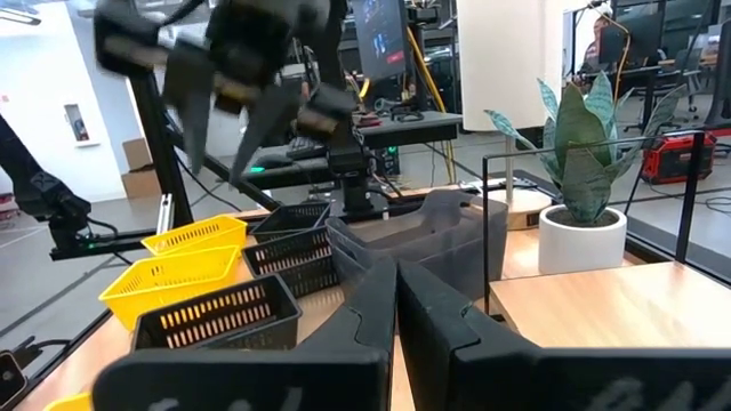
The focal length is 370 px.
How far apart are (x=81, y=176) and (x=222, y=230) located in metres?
4.173

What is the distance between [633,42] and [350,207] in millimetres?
4104

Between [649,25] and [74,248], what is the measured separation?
4.651m

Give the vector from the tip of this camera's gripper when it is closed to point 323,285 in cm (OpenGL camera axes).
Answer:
(-6.3, -8.9, -40.1)

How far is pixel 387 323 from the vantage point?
0.217ft

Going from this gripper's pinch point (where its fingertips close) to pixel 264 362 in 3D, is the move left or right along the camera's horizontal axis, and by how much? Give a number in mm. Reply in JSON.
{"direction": "left", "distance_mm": 20}

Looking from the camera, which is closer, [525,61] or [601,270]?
[601,270]

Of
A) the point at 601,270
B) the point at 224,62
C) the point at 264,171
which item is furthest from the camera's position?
the point at 264,171

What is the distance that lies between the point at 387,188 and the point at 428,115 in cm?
50.3

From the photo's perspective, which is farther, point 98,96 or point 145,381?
point 98,96

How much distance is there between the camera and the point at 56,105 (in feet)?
11.904

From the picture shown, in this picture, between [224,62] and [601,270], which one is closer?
[224,62]

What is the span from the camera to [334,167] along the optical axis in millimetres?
719

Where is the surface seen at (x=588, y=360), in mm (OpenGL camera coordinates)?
(22, -15, -35)

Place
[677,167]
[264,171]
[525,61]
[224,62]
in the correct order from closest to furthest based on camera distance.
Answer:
[224,62] < [525,61] < [264,171] < [677,167]

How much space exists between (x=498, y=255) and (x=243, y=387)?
42.2 cm

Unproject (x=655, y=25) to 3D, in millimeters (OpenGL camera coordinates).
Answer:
(2772, 1724, -3468)

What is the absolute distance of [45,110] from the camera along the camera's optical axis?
3.625 metres

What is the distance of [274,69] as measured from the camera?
279 mm

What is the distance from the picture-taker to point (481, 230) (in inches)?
15.93

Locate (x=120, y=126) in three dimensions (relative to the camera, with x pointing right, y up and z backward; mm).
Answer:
(-2490, 842, -3785)

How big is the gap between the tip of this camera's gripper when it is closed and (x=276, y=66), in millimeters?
223

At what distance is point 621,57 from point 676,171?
1.226 m

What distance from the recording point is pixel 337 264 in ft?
1.584

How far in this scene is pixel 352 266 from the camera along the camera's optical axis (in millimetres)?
420

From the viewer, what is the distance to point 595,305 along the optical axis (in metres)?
0.339

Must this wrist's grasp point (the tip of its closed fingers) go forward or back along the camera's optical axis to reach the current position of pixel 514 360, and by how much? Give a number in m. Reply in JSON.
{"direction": "back", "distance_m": 0.071}
